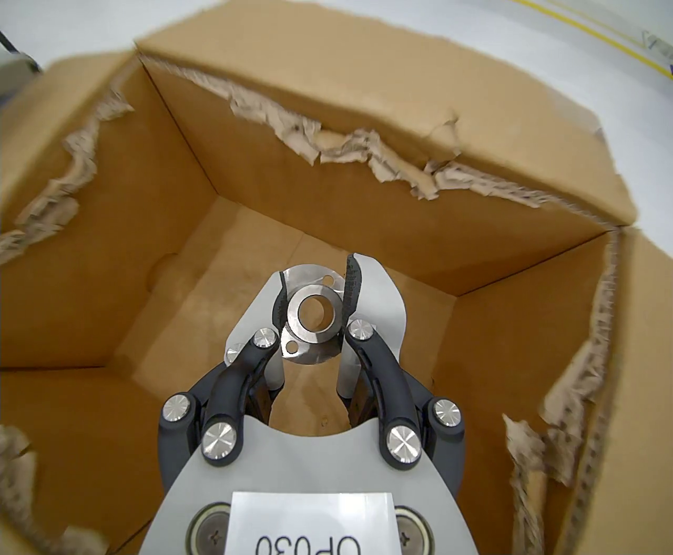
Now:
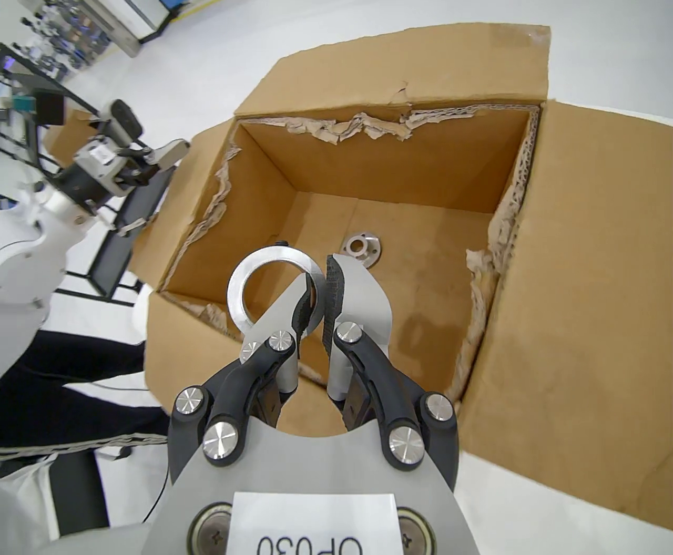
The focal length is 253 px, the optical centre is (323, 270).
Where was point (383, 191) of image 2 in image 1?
[345, 236]
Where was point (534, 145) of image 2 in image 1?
[619, 287]
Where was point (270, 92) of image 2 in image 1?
[215, 33]
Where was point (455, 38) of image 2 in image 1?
[511, 82]
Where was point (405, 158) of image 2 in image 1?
[403, 215]
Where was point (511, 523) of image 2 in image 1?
out of view
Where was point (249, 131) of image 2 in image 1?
[156, 83]
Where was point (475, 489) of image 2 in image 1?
out of view
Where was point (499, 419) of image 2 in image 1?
out of view
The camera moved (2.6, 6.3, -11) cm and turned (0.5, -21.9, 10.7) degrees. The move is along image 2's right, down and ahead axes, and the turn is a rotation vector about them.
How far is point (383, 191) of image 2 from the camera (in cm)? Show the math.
Same point in image 1: (345, 236)
Lens distortion: small
Without the rotation = (345, 236) rotated by (-0.5, 21.9, -10.7) degrees = (443, 221)
Disparity in x = 443 - 383 = 60 px
Pixels from centre = 443 - 323 = 120 px
Depth = (focal length * move right - pixels from centre * move ahead) / disparity = (253 * 2.6 - 120 * (-11)) / 60 = (657.8 - (-1320)) / 60 = 1977.8 / 60 = 33.0 cm
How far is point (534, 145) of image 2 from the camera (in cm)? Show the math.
Same point in image 1: (619, 287)
Lens distortion: too large to triangulate
Depth by eye: about 15.3 cm
